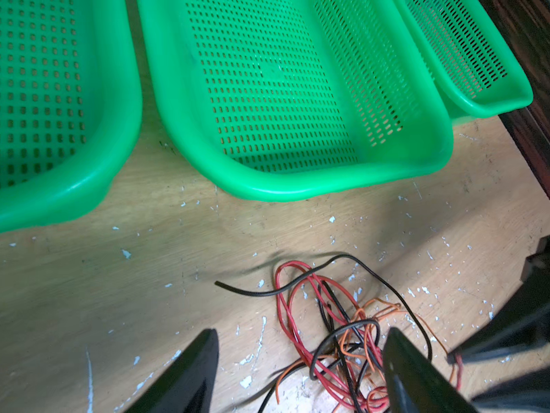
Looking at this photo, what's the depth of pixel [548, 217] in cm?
41.9 cm
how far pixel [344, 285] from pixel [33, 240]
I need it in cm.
25.2 cm
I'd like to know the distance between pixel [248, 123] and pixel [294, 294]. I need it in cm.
17.3 cm
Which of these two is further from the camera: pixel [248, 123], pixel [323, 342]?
pixel [248, 123]
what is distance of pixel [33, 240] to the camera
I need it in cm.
17.8 cm
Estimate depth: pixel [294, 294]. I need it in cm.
21.7 cm
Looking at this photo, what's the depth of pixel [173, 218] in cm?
20.9 cm
